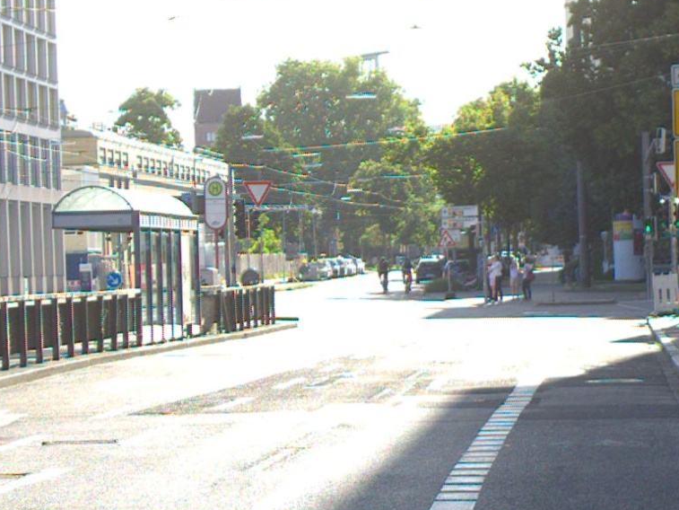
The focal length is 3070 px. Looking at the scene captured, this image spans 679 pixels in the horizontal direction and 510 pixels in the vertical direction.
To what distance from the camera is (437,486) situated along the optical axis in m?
19.8

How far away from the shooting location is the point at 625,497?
18923 mm

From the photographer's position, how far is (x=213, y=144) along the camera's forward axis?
219 feet

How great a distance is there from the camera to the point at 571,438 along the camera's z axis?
80.9ft

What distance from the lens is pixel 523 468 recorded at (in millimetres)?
21637

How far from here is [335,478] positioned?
20723 millimetres

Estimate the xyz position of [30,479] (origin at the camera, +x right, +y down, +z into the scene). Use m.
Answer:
(-2.14, 1.54, 21.20)

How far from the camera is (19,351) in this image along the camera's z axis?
4265 cm

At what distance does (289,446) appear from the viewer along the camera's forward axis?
24426mm

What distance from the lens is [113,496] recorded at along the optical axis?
19382mm
